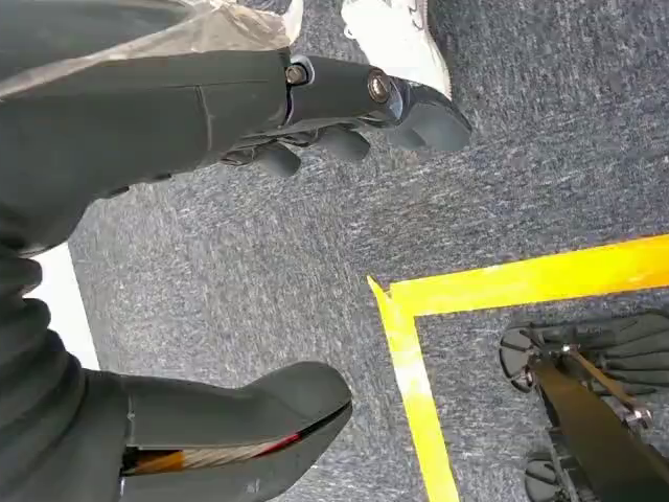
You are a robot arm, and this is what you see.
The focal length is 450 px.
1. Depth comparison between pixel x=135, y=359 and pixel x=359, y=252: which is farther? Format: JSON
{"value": "pixel x=135, y=359"}
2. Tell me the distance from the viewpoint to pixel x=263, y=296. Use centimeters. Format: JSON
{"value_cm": 107.7}
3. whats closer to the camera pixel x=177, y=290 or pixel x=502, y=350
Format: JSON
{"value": "pixel x=502, y=350"}
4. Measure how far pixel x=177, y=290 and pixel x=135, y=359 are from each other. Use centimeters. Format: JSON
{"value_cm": 41.0}
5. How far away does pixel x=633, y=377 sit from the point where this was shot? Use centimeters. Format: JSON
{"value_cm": 58.3}
